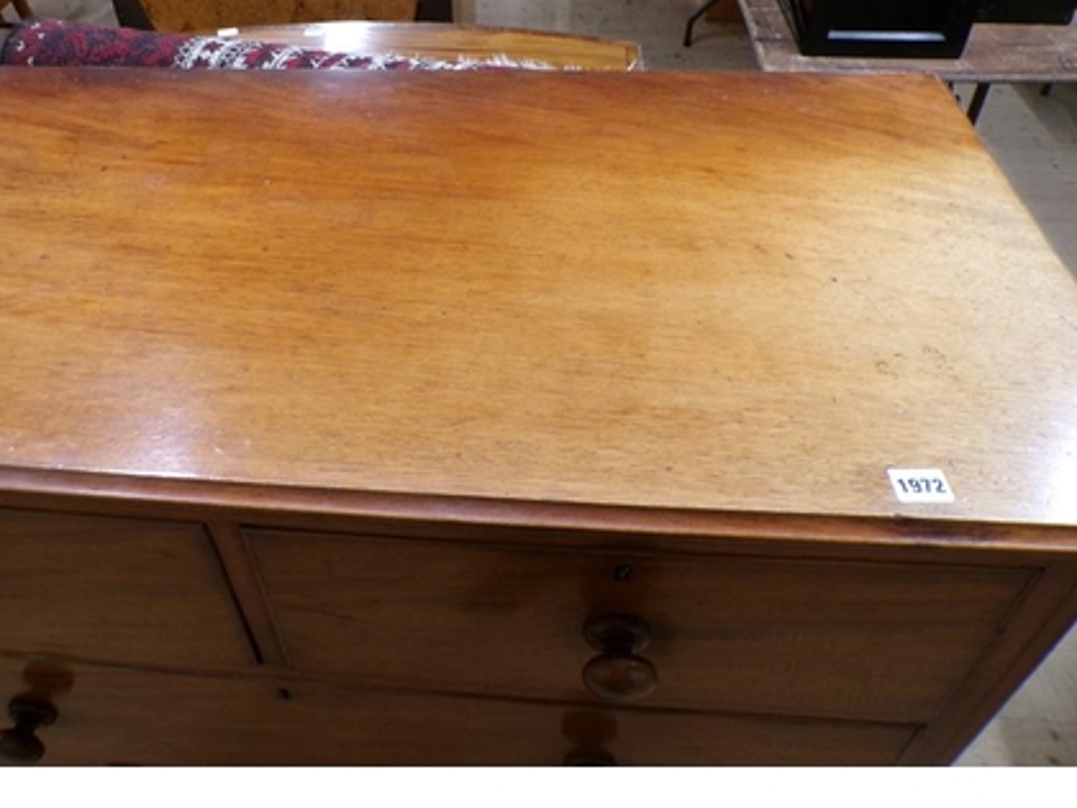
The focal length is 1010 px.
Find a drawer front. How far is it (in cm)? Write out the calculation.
Location: (678, 606)
Endpoints: (270, 606), (985, 645)
Size in pixels = √((985 - 270)² + (645 - 606)²) = 716 px
Real size ≈ 45.0 cm
Distance from the camera = focal length × real size / size in pixels = 1010 × 45.0 / 716 = 63.5 cm
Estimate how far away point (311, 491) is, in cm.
58.9
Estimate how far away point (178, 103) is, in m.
0.786
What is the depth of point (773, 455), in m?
0.588
